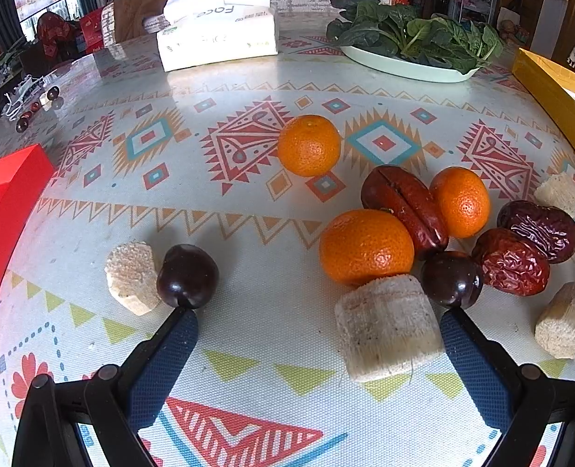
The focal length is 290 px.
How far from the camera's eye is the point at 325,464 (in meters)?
0.081

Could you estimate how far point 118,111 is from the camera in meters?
0.249

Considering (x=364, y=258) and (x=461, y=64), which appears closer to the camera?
(x=364, y=258)

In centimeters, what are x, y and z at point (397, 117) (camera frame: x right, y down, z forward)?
(8.2, -8.9, 19.5)

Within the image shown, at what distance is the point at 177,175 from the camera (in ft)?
0.573

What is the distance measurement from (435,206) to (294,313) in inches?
2.99

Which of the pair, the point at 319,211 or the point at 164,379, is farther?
the point at 319,211

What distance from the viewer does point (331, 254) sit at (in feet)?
0.330

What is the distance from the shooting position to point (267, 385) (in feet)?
0.333

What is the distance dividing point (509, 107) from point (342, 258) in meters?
0.273

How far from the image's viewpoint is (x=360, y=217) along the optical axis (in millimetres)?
100

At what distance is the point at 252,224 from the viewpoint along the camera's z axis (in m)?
0.147

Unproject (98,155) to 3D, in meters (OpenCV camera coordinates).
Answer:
(-0.167, -0.066, 0.205)

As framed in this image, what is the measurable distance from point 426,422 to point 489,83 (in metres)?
0.346

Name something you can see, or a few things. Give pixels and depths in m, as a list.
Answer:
- tissue pack (216, 31): 0.249 m
- cherry (452, 279): 0.094 m

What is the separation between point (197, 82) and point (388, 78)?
19.5cm

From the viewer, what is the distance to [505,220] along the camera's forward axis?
0.114m

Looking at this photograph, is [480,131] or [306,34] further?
[306,34]
